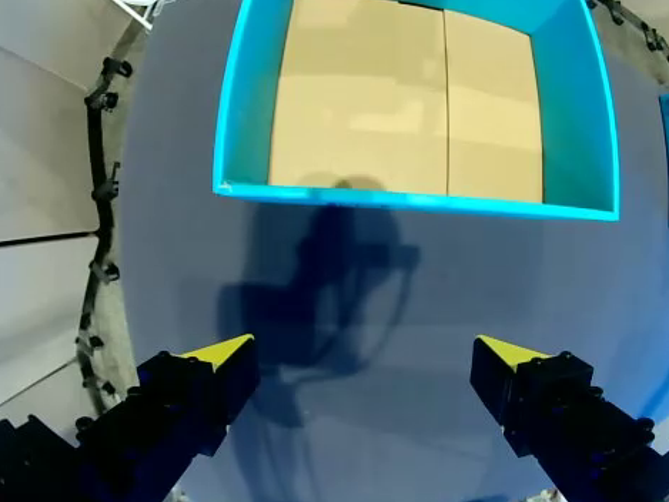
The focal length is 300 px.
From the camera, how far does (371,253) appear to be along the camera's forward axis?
0.353 m

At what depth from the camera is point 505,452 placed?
1.291 ft

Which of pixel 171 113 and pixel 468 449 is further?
pixel 468 449

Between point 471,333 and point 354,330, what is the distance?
0.156 metres

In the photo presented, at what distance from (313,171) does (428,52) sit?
8.55 inches

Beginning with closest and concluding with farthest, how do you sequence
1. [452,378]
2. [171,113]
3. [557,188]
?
[557,188]
[171,113]
[452,378]

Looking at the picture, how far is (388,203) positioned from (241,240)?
0.702ft

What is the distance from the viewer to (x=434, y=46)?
0.309 metres

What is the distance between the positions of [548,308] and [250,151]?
44.0 cm

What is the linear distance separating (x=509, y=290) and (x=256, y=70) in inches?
15.74

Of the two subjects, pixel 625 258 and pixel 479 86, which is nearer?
pixel 479 86

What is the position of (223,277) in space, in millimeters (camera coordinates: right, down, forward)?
(-141, 35, 363)

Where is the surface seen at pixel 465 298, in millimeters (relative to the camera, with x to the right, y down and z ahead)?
(166, 64, 357)

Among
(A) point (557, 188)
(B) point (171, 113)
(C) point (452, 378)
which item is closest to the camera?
(A) point (557, 188)

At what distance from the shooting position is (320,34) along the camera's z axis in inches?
12.27

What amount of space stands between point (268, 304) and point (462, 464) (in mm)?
430

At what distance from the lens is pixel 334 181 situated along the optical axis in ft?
1.107

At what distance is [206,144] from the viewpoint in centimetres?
34.2

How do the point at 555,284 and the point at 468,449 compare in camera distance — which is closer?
the point at 555,284

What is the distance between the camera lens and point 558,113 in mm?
275

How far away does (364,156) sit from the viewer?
0.333 meters

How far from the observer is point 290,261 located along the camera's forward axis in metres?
0.357

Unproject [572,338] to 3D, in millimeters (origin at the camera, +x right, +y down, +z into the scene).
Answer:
(378, 154, 362)
